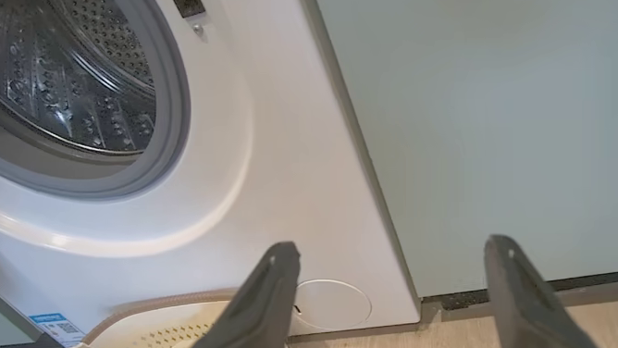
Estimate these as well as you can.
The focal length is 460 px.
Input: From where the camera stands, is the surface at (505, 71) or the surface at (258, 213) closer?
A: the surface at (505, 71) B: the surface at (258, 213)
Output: A
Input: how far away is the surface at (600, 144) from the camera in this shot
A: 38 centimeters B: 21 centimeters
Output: A
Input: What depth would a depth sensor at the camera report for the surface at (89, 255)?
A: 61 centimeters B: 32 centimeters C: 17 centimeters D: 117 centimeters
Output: A
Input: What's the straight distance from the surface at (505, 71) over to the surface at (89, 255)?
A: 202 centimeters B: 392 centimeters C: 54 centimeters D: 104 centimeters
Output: C
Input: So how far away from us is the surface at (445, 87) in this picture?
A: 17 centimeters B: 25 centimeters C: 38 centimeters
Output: C
